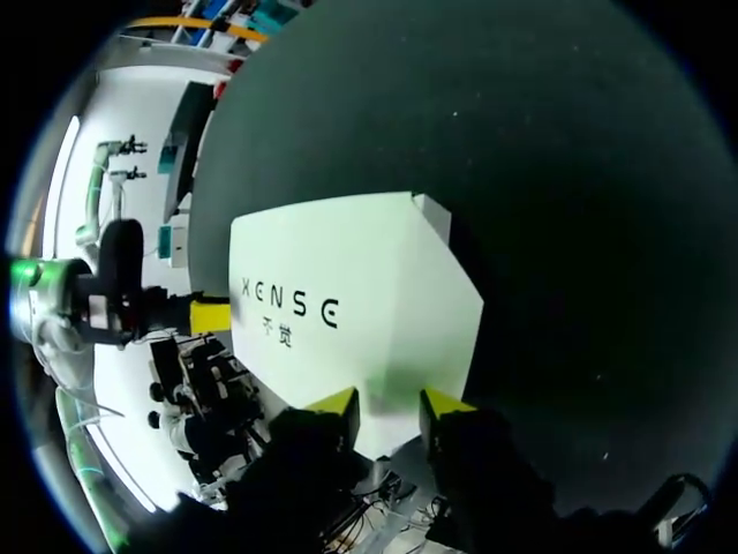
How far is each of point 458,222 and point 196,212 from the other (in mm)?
625

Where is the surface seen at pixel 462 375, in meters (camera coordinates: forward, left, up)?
(0.114, -0.039, -0.040)

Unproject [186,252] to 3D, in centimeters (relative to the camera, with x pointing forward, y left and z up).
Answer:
(192.4, 216.3, 47.9)

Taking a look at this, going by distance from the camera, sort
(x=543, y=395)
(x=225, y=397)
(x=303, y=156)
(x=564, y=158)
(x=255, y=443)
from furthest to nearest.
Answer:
(x=255, y=443), (x=225, y=397), (x=303, y=156), (x=543, y=395), (x=564, y=158)

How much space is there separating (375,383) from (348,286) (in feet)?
0.162

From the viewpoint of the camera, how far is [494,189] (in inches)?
4.35

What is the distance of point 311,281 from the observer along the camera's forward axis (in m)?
0.129

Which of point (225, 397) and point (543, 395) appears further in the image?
point (225, 397)

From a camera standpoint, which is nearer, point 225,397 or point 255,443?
point 225,397

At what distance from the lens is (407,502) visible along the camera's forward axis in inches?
29.54

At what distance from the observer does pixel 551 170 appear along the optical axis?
0.090 meters

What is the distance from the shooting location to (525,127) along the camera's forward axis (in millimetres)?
92

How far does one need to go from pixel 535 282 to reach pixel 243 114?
477 mm

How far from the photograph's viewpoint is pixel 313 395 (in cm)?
14.3

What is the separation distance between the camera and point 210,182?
36.8cm

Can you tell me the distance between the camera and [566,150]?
3.25 inches

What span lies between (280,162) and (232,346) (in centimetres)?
30.5

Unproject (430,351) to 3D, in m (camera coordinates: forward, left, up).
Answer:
(0.109, -0.021, -0.026)

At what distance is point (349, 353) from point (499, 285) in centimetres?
8.5

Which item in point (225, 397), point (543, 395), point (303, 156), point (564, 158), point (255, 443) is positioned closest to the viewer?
point (564, 158)

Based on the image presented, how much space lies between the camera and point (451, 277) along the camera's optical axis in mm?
104

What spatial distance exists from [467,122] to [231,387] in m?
2.894

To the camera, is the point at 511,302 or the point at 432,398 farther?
the point at 511,302
